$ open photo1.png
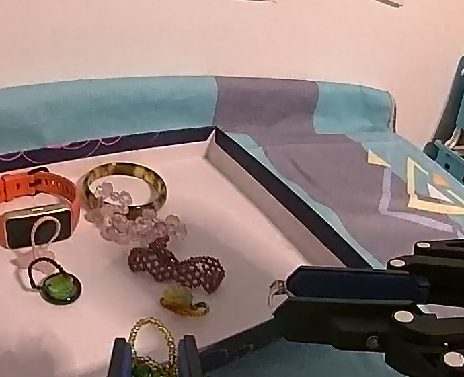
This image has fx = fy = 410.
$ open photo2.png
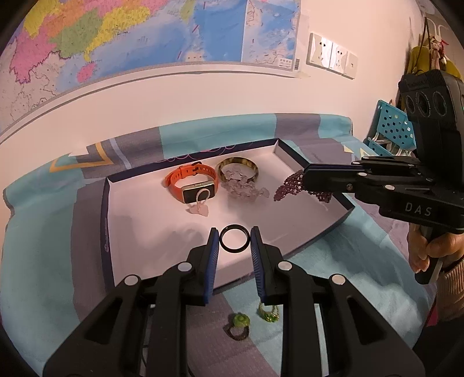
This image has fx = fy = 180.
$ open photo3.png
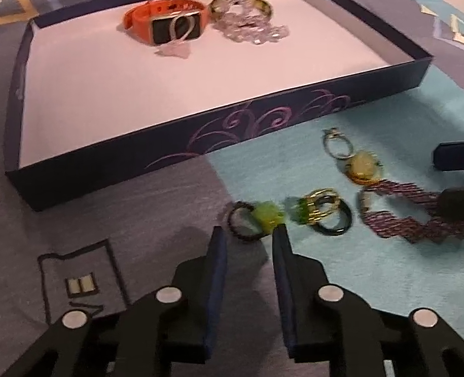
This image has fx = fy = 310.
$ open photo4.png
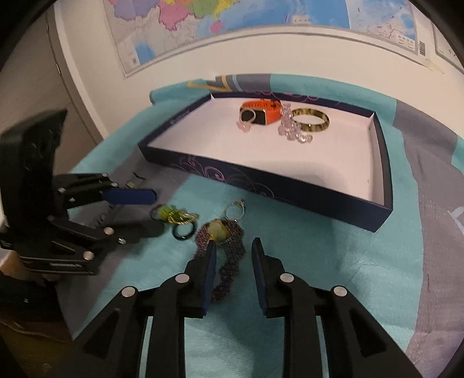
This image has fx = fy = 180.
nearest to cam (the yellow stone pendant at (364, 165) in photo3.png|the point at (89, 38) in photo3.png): The yellow stone pendant at (364, 165) in photo3.png
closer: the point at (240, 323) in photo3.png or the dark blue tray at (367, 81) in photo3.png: The point at (240, 323) in photo3.png
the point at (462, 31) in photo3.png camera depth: 324 mm
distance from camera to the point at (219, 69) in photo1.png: 447 mm
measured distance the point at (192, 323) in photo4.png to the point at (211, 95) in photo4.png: 357 mm
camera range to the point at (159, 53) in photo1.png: 394 mm
